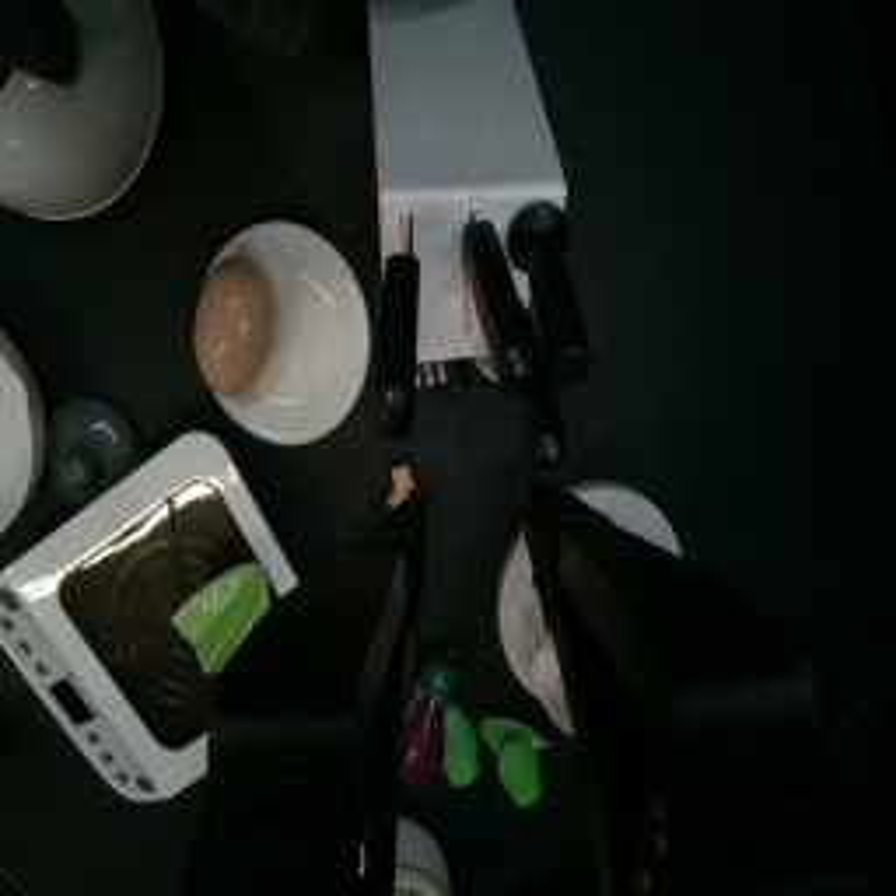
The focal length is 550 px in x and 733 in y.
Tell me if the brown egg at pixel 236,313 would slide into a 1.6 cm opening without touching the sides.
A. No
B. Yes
A.
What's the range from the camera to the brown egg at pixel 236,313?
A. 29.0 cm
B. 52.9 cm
A.
